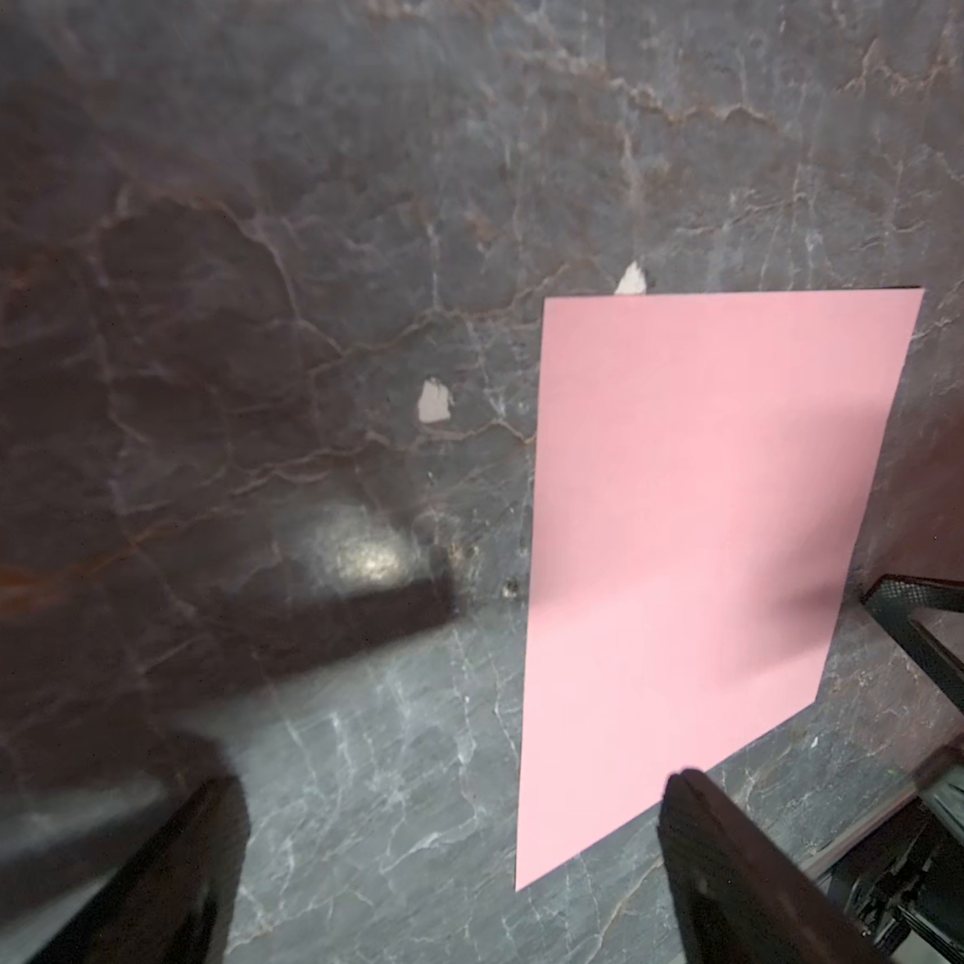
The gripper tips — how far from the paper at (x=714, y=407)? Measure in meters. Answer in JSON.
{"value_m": 0.103}
